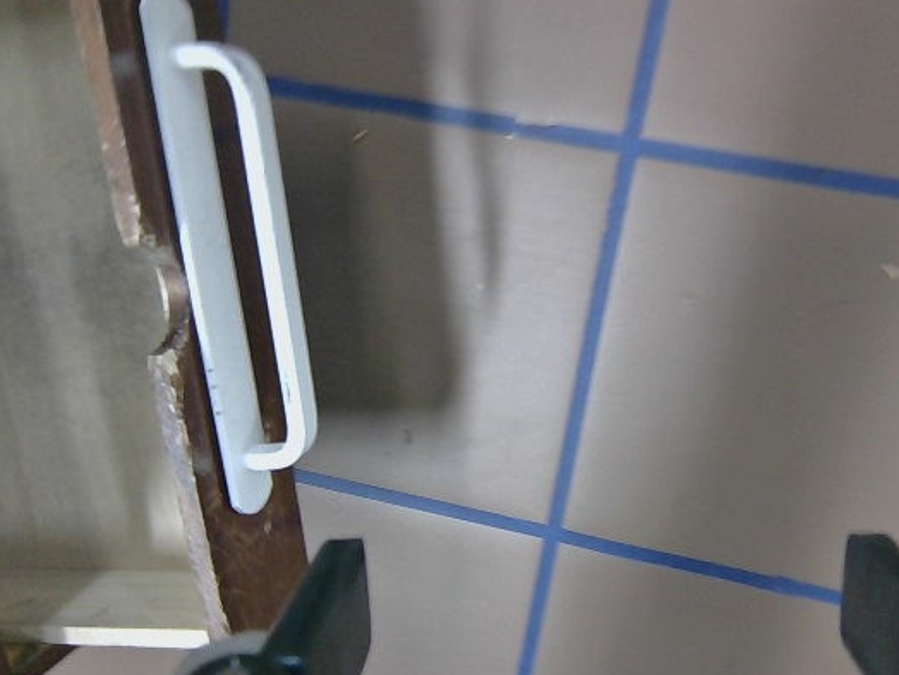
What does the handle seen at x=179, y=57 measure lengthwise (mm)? Maybe 154 millimeters.
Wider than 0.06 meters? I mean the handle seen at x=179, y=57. no
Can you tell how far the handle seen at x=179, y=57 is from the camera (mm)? I'd estimate 269 millimeters.
